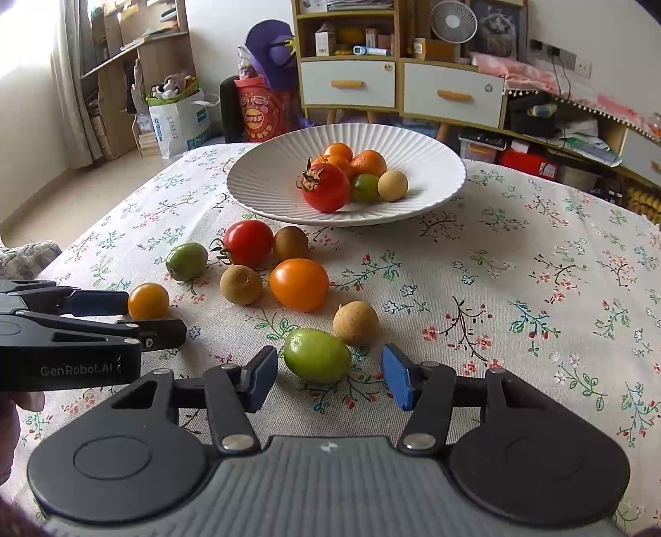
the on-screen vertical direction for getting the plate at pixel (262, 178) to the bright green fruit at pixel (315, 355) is down
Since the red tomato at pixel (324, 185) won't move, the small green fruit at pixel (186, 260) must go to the right in the image to meet it.
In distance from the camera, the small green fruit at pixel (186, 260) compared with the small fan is closer.
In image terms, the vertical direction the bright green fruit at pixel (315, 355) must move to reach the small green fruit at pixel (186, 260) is up.
